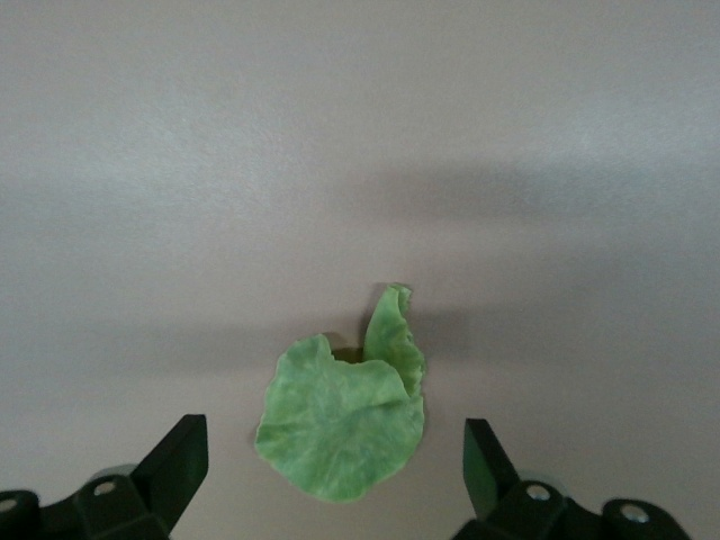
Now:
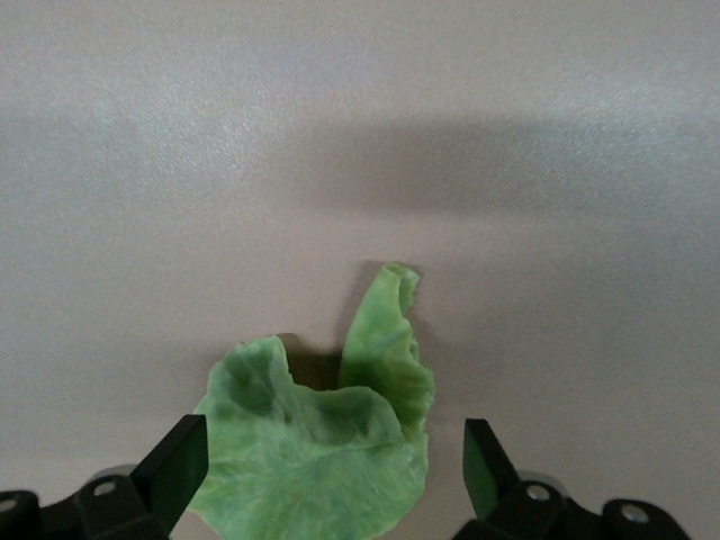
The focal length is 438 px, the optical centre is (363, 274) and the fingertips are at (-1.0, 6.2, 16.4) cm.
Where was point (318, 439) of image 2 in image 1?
[350, 401]
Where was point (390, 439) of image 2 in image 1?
[398, 397]
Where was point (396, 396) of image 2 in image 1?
[400, 368]
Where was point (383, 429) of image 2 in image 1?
[393, 389]
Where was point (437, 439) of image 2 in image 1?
[429, 399]
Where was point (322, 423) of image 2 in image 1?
[353, 389]
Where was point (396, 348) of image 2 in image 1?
[398, 336]
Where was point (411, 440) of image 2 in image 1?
[412, 400]
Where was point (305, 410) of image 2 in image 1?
[341, 380]
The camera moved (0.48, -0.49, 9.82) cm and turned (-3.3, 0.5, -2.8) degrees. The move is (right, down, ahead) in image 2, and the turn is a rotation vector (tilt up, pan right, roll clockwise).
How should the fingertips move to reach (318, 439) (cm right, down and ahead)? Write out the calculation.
Match in image 1: (350, 401)
Lens distortion: small
Corrected for the turn = (350, 401) rotated by (3.3, -0.5, 2.8) degrees = (341, 373)
Parallax in y = 373 - 439 = -66 px
Pixels from centre = 373 - 274 = 99 px
Depth = (focal length * move down - pixels from centre * move ahead) / parallax = (438 * (-0.49) - 99 * 9.82) / (-66) = (-214.62 - 972.18) / (-66) = -1186.8 / (-66) = 18.0 cm
Right of the camera = (x - centre x) * depth / focal length = (318 - 363) * 18.0 / 438 = -1.8 cm
Down from the camera = (y - centre y) * depth / focal length = (439 - 274) * 18.0 / 438 = 6.8 cm
From the fingertips = (right, down, depth) - fingertips = (-1.8, 6.8, 18.0) - (-1.0, 6.2, 16.4) = (-0.8, 0.6, 1.6) cm
Would closing now pinch that exact spot? no
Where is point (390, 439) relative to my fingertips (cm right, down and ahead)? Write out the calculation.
Match in image 1: (398, 397)
Lens distortion: small
Corrected for the turn = (398, 397) rotated by (3.3, -0.5, 2.8) degrees = (388, 372)
Parallax in y = 372 - 439 = -67 px
Pixels from centre = 372 - 274 = 98 px
Depth = (focal length * move down - pixels from centre * move ahead) / parallax = (438 * (-0.49) - 98 * 9.82) / (-67) = (-214.62 - 962.36) / (-67) = -1176.98 / (-67) = 17.6 cm
Right of the camera = (x - centre x) * depth / focal length = (390 - 363) * 17.6 / 438 = 1.1 cm
Down from the camera = (y - centre y) * depth / focal length = (439 - 274) * 17.6 / 438 = 6.6 cm
From the fingertips = (right, down, depth) - fingertips = (1.1, 6.6, 17.6) - (-1.0, 6.2, 16.4) = (2.1, 0.4, 1.2) cm
Would closing now pinch that exact spot? maybe
